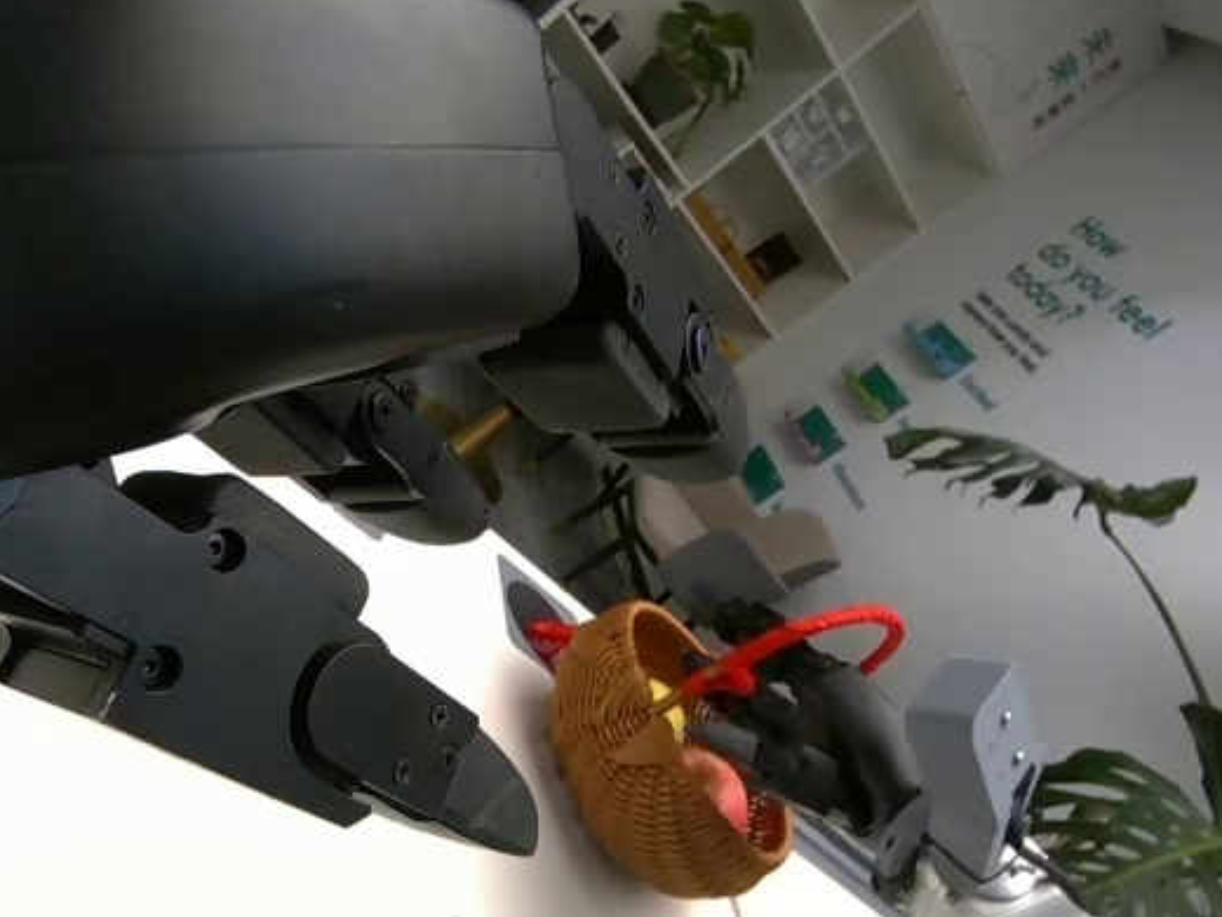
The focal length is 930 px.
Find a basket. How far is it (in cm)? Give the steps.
Pixel: (656, 755)
Edge pixels: (585, 623), (728, 896)
Apparent size = √((728 - 585)² + (896 - 623)²) = 308 px
Real size ≈ 17.8 cm
Depth = focal length · real size / apparent size = 930 · 17.8 / 308 = 53.7 cm
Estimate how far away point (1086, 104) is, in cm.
354.9
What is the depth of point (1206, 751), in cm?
141.0
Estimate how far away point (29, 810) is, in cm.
27.7
